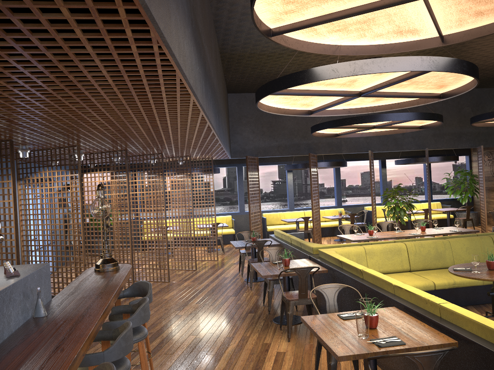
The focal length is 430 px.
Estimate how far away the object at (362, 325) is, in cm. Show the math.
Edges: (359, 312), (364, 339)
Real size ≈ 20.5 cm
Size in pixels = √((364 − 359)² + (339 − 312)²) = 27 px
Distance from the camera = focal length × real size / size in pixels = 430 × 20.5 / 27 = 326.5 cm
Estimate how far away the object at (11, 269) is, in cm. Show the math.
Edges: (5, 262), (18, 276)
Real size ≈ 14.0 cm
Size in pixels = √((18 − 5)² + (276 − 262)²) = 19 px
Distance from the camera = focal length × real size / size in pixels = 430 × 14.0 / 19 = 316.8 cm
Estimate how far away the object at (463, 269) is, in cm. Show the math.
Edges: (453, 269), (471, 269)
Real size ≈ 22.8 cm
Size in pixels = 471 − 453 = 18 px
Distance from the camera = focal length × real size / size in pixels = 430 × 22.8 / 18 = 544.7 cm
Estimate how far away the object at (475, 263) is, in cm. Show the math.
Edges: (475, 255), (475, 273)
Real size ≈ 21.6 cm
Size in pixels = 273 − 255 = 18 px
Distance from the camera = focal length × real size / size in pixels = 430 × 21.6 / 18 = 516.0 cm
